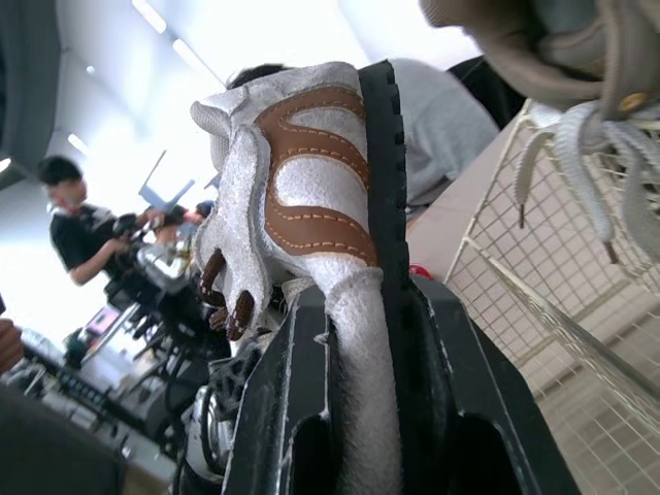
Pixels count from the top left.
Along the camera's depth axis, how much farther is the white shoe located at (x=299, y=176) than point (x=427, y=347)? A rough figure will do.
=> 30 millimeters
Can you tell how far point (x=414, y=302) is from the camera? A rough figure will do.
=> 76 millimeters
From this vantage point, how far off is point (x=637, y=441)? A rough figure will do.
=> 228 millimeters
